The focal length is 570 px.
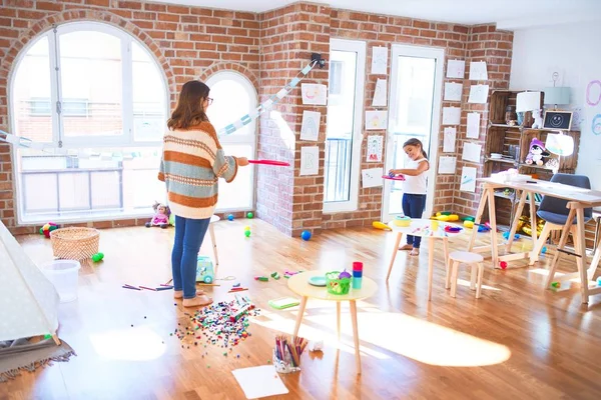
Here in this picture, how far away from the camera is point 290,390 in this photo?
275cm

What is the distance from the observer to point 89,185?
586cm

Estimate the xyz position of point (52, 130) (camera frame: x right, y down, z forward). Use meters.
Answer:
(-2.35, -0.66, 5.40)

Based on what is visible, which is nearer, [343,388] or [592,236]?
[343,388]

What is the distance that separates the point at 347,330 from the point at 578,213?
6.75 feet

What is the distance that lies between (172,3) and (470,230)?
13.0 feet

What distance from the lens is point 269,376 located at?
2.88 metres

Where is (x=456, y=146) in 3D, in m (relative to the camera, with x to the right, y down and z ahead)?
(1.89, -0.65, 6.91)

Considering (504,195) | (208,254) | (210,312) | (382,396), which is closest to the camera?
(382,396)

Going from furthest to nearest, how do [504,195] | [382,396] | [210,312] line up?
[504,195], [210,312], [382,396]

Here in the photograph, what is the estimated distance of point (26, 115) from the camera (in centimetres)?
531

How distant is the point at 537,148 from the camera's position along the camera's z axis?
5887 mm

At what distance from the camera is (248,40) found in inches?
243

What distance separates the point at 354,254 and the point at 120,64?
2.95 meters

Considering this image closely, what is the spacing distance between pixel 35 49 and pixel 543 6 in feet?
15.5

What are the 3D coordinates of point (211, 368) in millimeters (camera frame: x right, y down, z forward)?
(-459, 874, 2951)

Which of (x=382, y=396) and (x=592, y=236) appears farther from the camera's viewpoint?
(x=592, y=236)

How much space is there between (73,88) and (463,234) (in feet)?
13.9

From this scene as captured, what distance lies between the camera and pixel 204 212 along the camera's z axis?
135 inches

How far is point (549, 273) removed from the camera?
4.47 m

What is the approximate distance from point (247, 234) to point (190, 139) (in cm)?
240

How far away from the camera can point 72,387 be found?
2697 mm
